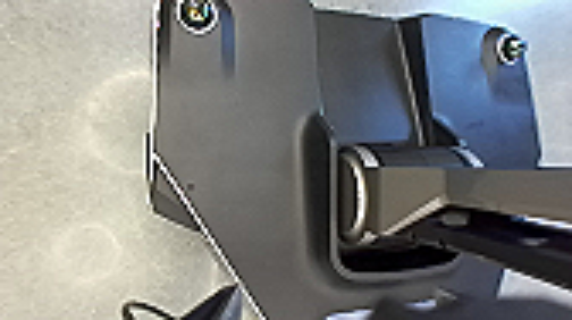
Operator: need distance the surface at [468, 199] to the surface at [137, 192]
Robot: 25.0 inches
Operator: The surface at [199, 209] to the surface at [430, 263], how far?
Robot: 12.8 inches
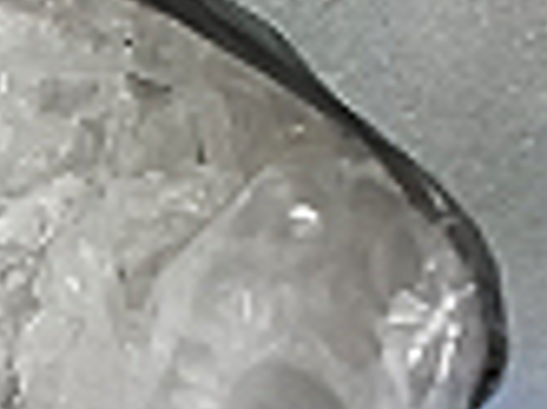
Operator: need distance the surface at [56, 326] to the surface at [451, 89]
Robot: 23.7 inches
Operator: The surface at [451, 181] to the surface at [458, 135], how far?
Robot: 2.1 inches
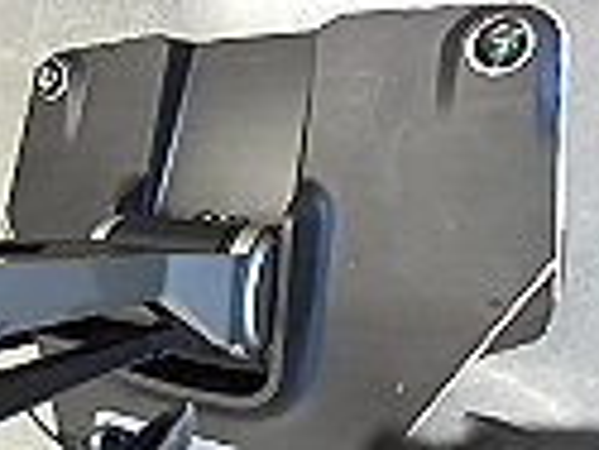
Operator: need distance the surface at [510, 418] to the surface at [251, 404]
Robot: 17.3 inches
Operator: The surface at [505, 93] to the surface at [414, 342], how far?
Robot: 9.2 inches
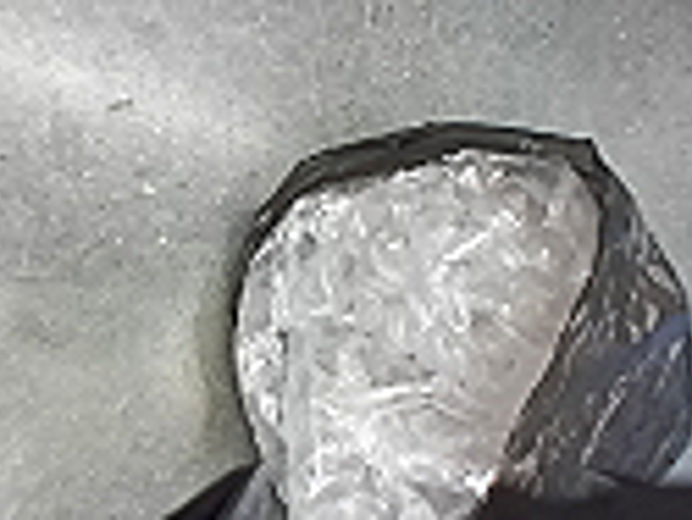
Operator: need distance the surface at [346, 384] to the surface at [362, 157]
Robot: 5.4 inches
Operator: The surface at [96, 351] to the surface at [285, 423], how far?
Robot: 5.8 inches
